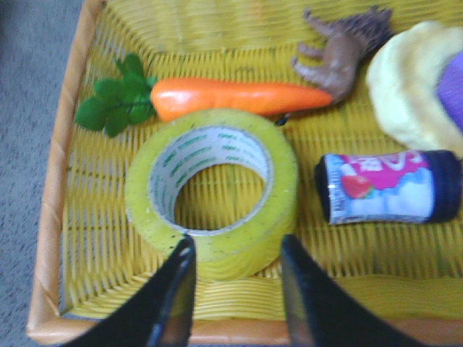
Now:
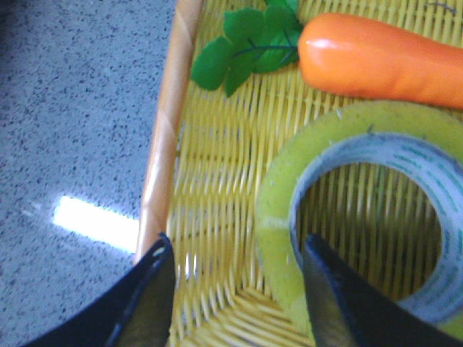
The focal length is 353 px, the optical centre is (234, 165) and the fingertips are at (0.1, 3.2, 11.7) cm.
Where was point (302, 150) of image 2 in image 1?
[153, 147]
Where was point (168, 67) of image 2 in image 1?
[58, 115]
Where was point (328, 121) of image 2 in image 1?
[167, 128]
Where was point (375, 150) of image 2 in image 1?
[209, 146]
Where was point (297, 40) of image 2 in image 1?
[150, 96]
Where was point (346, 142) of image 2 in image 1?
[180, 136]
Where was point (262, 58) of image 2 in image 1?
[132, 113]
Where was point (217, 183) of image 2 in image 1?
[108, 194]
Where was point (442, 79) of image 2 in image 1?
[241, 99]
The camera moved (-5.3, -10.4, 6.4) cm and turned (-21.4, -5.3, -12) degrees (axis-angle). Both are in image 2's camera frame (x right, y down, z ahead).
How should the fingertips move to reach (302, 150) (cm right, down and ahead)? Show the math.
In image 1: (153, 147)
Lens distortion: small
With the camera's turn undone = (153, 147) rotated by (21.4, 5.3, 12) degrees = (201, -7)
Disparity in y = -7 - 150 = -157 px
Pixels from centre = -7 - 165 = -172 px
Depth = (focal length * move down - pixels from centre * move ahead) / disparity = (353 * (-10.4) - (-172) * 6.4) / (-157) = (-3671.2 - (-1100.8)) / (-157) = -2570.4 / (-157) = 16.4 cm
Right of the camera = (x - centre x) * depth / focal length = (302 - 234) * 16.4 / 353 = 3.2 cm
Down from the camera = (y - centre y) * depth / focal length = (150 - 165) * 16.4 / 353 = -0.7 cm
Offset = (right, down, depth) - fingertips = (3.2, -0.7, 16.4) - (0.1, 3.2, 11.7) = (3.1, -3.9, 4.7) cm
Between the fingers? no
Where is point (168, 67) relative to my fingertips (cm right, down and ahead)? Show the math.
In image 1: (58, 115)
Lens distortion: small
With the camera's turn undone = (58, 115) rotated by (21.4, 5.3, 12) degrees = (104, -67)
Disparity in y = -67 - 67 = -134 px
Pixels from centre = -67 - 165 = -232 px
Depth = (focal length * move down - pixels from centre * move ahead) / disparity = (353 * (-10.4) - (-232) * 6.4) / (-134) = (-3671.2 - (-1484.8)) / (-134) = -2186.4 / (-134) = 16.3 cm
Right of the camera = (x - centre x) * depth / focal length = (168 - 234) * 16.3 / 353 = -3.0 cm
Down from the camera = (y - centre y) * depth / focal length = (67 - 165) * 16.3 / 353 = -4.5 cm
Offset = (right, down, depth) - fingertips = (-3.0, -4.5, 16.3) - (0.1, 3.2, 11.7) = (-3.1, -7.7, 4.6) cm
Between the fingers? no
